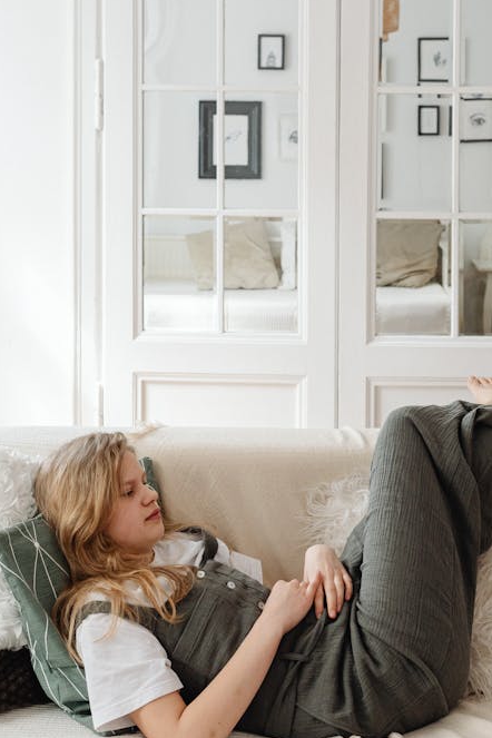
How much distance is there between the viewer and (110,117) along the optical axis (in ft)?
11.5

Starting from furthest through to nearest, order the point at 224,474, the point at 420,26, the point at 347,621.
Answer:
the point at 420,26, the point at 224,474, the point at 347,621

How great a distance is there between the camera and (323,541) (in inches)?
80.5

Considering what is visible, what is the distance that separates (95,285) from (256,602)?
194 cm

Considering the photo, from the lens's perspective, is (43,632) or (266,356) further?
(266,356)

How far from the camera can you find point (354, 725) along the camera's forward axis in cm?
166

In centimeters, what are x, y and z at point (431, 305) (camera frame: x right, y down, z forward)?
(57, -20, 353)

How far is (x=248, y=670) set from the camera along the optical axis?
165 cm

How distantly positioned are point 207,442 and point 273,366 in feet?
4.57

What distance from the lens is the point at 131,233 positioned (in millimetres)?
3537

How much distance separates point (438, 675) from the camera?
1.68 m

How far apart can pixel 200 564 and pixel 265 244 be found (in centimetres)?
179

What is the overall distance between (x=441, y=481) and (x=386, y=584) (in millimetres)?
210

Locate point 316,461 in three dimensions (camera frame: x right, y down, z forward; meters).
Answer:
(0.13, 0.17, 2.13)

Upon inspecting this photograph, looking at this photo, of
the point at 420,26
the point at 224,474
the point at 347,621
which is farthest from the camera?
the point at 420,26

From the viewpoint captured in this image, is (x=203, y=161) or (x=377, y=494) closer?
(x=377, y=494)

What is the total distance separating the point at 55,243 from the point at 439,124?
1256 millimetres

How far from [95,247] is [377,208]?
88cm

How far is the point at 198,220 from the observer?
3.54 m

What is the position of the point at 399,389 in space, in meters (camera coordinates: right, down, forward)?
(0.47, 0.06, 3.54)

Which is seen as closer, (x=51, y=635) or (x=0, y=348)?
(x=51, y=635)

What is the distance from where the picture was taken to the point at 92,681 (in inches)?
65.5

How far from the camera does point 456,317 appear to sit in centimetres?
352
